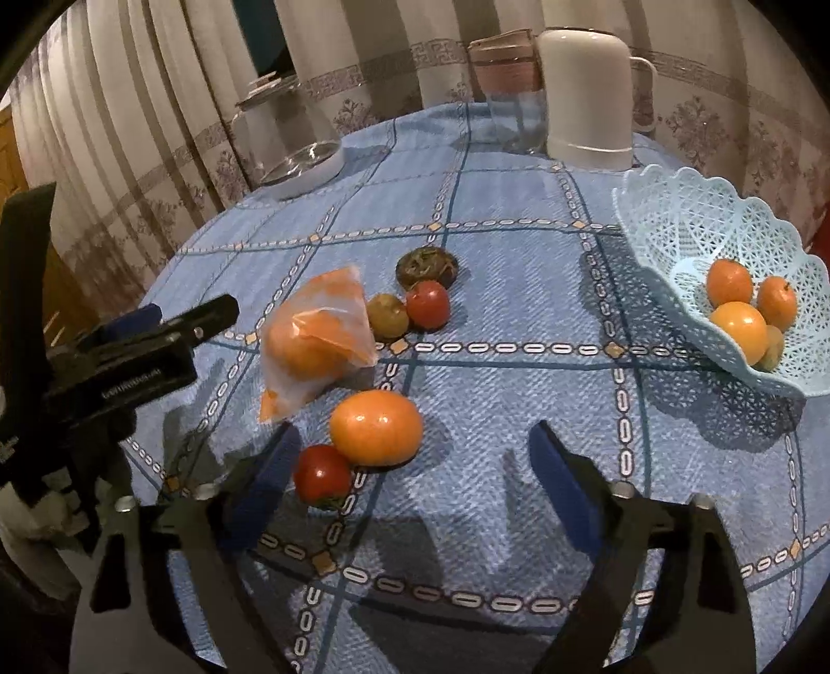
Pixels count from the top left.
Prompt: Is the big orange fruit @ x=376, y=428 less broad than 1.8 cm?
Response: No

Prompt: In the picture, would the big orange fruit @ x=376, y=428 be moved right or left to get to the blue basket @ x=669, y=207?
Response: Right

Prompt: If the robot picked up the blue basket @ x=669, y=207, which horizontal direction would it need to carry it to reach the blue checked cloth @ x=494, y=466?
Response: Left

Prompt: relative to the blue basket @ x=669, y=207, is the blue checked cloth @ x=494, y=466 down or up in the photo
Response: Down

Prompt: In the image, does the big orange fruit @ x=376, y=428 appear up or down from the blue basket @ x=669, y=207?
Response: Down

